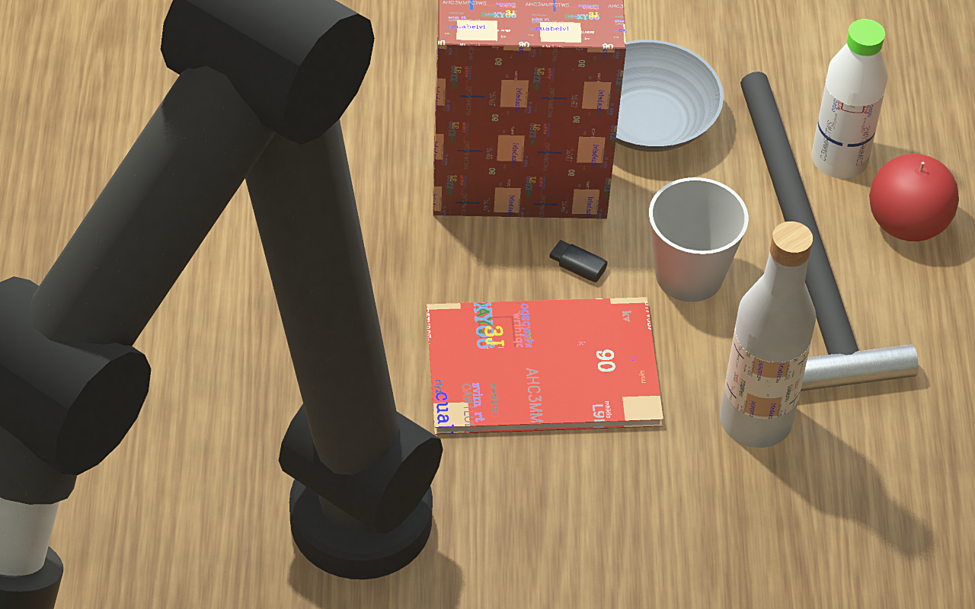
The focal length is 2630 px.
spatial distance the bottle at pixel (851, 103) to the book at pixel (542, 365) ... 35 centimetres
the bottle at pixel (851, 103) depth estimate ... 222 centimetres
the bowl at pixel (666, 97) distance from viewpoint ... 235 centimetres
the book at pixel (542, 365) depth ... 215 centimetres
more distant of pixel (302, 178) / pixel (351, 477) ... pixel (351, 477)
